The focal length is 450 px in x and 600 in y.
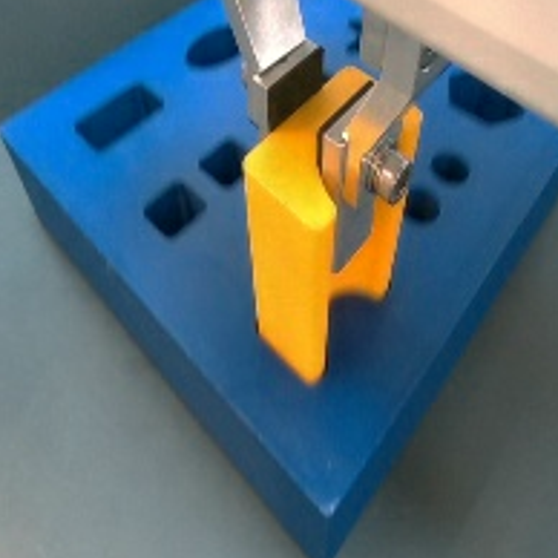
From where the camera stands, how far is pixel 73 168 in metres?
0.219

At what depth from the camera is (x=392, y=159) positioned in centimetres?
11.1

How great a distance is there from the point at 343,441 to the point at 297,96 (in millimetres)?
82

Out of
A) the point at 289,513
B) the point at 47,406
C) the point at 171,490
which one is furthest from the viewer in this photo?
the point at 47,406

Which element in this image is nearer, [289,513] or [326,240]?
[326,240]

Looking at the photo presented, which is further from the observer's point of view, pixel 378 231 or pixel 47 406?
pixel 47 406

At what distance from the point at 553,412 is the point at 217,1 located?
26.7 centimetres

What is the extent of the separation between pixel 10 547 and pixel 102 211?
0.111m

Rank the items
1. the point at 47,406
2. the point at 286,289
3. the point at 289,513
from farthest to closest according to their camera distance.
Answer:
1. the point at 47,406
2. the point at 289,513
3. the point at 286,289

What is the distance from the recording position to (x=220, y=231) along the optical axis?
0.193 m

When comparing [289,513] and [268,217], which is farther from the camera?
[289,513]

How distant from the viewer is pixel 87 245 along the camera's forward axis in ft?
0.663

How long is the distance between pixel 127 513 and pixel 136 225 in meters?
0.091

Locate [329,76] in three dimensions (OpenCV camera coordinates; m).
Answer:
(0.028, -0.084, 0.251)

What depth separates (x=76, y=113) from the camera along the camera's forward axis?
0.242 m

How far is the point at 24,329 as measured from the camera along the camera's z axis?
234 mm

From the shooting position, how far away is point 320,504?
13.4 centimetres

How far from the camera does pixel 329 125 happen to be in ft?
0.424

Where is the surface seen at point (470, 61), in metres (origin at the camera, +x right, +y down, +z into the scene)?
(0.030, -0.026, 0.071)

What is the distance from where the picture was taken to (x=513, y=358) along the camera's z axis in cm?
21.3

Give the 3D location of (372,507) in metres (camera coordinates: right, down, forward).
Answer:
(0.039, 0.071, 0.180)

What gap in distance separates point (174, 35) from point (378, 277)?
0.187m

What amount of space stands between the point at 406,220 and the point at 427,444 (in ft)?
0.244
